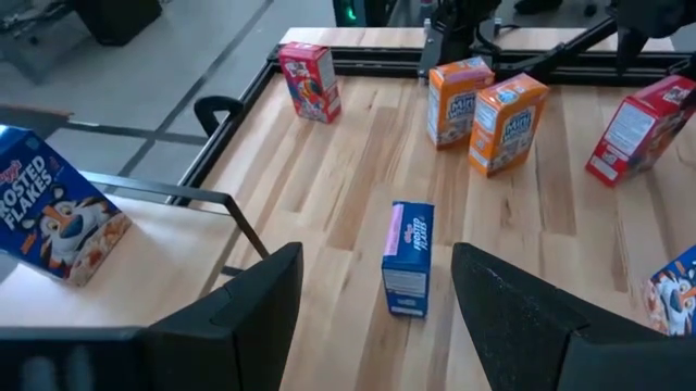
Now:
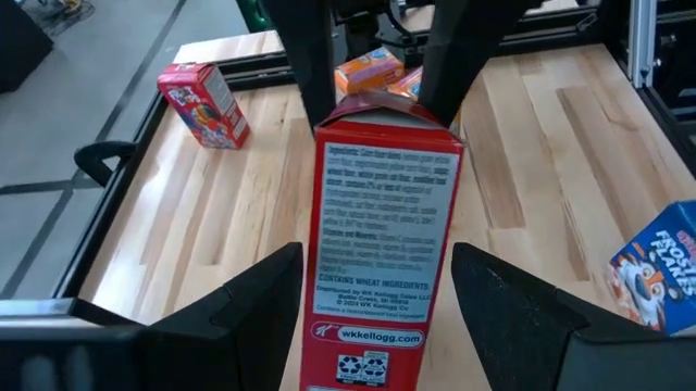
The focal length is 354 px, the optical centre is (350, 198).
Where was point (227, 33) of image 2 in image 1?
[315, 24]
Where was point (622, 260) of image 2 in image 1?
[662, 276]
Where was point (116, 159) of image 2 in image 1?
[226, 112]
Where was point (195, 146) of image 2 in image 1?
[292, 114]
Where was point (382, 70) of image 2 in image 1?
[475, 75]
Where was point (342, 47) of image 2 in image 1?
[433, 53]
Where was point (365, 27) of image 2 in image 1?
[463, 39]
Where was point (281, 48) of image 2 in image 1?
[379, 44]
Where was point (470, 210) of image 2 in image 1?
[527, 212]
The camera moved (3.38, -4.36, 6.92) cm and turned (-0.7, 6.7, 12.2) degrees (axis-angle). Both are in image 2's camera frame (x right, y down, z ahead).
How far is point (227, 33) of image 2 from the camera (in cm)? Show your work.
In image 1: (315, 24)
Lens distortion: small
Corrected for the turn = (315, 24) rotated by (0.7, -6.7, -12.2) degrees = (235, 30)
Shift in x = 235 - 227 = 8 px, too small to triangulate
Depth by eye: about 261.9 cm
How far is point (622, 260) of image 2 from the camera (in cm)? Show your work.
In image 1: (662, 276)
Lens distortion: small
Corrected for the turn = (662, 276) rotated by (0.7, -6.7, -12.2) degrees = (603, 207)
Shift in y = 207 - 260 = -53 px
Pixels from centre = 207 - 198 = 9 px
Depth = (focal length * move down - pixels from centre * move ahead) / shift = (354 * (-4.36) - 9 * 6.92) / (-53) = (-1543.44 - 62.28) / (-53) = -1605.72 / (-53) = 30.3 cm
